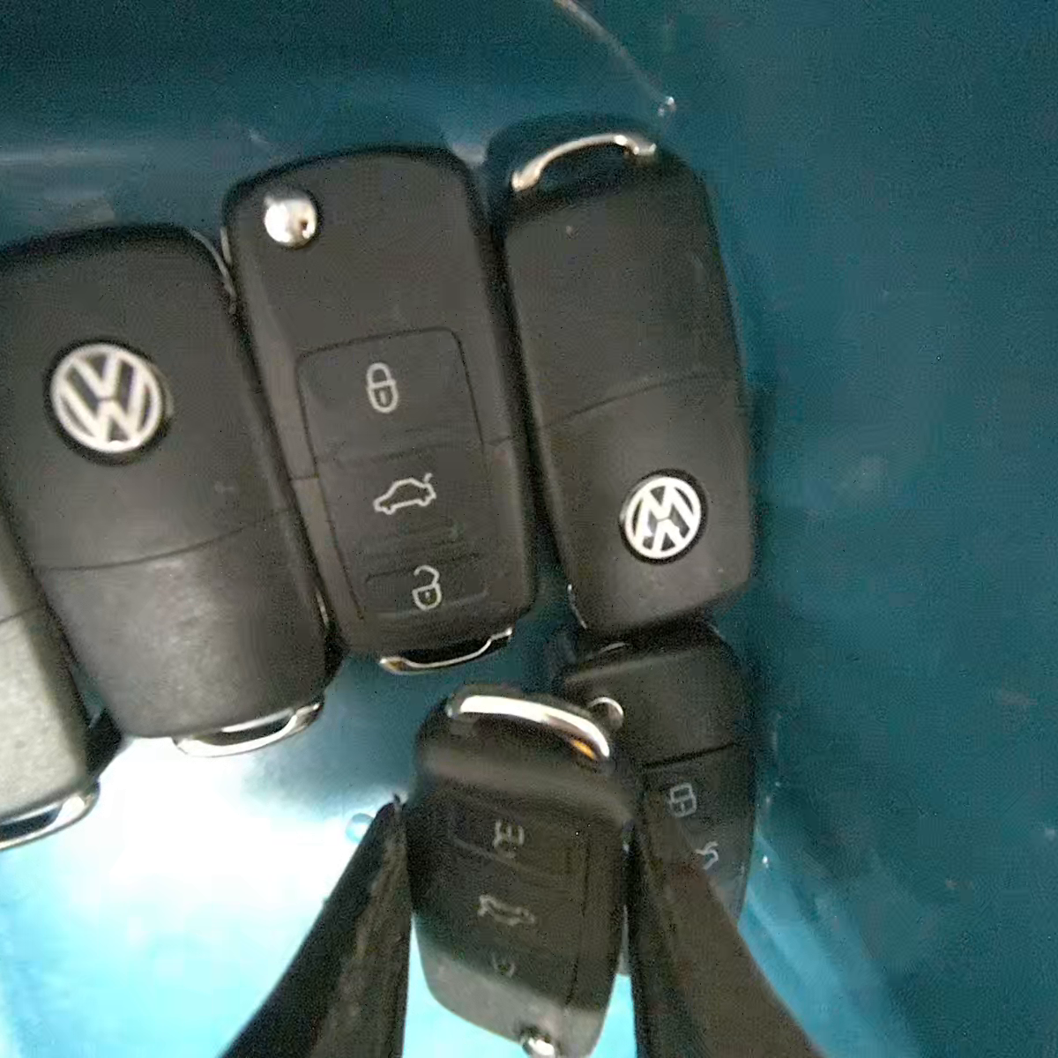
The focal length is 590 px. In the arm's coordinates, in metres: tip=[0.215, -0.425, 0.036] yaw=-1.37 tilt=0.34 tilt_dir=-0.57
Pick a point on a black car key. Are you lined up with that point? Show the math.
Black car key: at (515, 879)
Going straight down, the gripper lands at: (520, 842)
Error right in the image ~ -0.004 m
Error up in the image ~ 0.007 m (measured parallel to the ground, though from here the point appears below the landing spot)
Image right, in the arm's axes = (cos(yaw), sin(yaw)) = (cos(-1.37), sin(-1.37)) = (0.199, -0.980)
Image up, in the arm's axes = (-sin(yaw), cos(yaw)) = (0.980, 0.199)
Move = error right * image right + error up * image up = -0.004 * (0.199, -0.980) + 0.007 * (0.980, 0.199) = (0.006, 0.005) m
New position = tip + move = (0.215, -0.425) + (0.006, 0.005) = (0.221, -0.420) m
Distance to move = sqrt(0.006**2 + 0.005**2) = 0.008 m
Lined up (within 0.02 m)? 0.008 < 0.02, so yes
